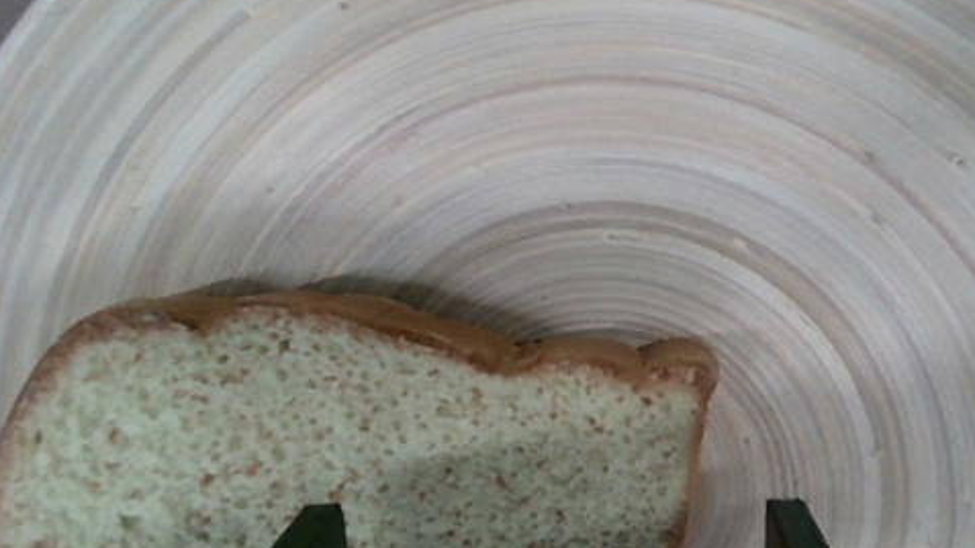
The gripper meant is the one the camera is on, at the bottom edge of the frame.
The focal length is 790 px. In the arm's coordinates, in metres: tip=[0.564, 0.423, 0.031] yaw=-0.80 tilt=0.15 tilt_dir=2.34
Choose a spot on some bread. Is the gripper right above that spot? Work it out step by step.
Bread: at (509, 481)
Spot straight below the gripper: (556, 522)
Offset right in the picture ≈ -0.009 m
Offset up in the picture ≈ 0.010 m
Picture right, in the arm's axes = (cos(yaw), sin(yaw)) = (cos(-0.80), sin(-0.80)) = (0.697, -0.717)
Picture up, in the arm's axes = (-sin(yaw), cos(yaw)) = (0.717, 0.697)
Move = offset right × picture right + offset up × picture up = -0.009 × (0.697, -0.717) + 0.010 × (0.717, 0.697) = (0.001, 0.013) m
Target = tip + move = (0.564, 0.423) + (0.001, 0.013) = (0.565, 0.436) m
Distance to move = √(0.001² + 0.013²) = 0.013 m
Lined up (within 0.02 m)? 0.013 < 0.02, so yes
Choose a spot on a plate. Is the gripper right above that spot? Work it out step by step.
Plate: at (759, 48)
Spot straight below the gripper: (556, 522)
Offset right in the picture ≈ 0.040 m
Offset up in the picture ≈ 0.096 m
Picture right, in the arm's axes = (cos(yaw), sin(yaw)) = (cos(-0.80), sin(-0.80)) = (0.697, -0.717)
Picture up, in the arm's axes = (-sin(yaw), cos(yaw)) = (0.717, 0.697)
Move = offset right × picture right + offset up × picture up = 0.040 × (0.697, -0.717) + 0.096 × (0.717, 0.697) = (0.097, 0.038) m
Target = tip + move = (0.564, 0.423) + (0.097, 0.038) = (0.661, 0.461) m
Distance to move = √(0.097² + 0.038²) = 0.104 m
Lined up (within 0.02 m)? 0.104 ≥ 0.02, so no
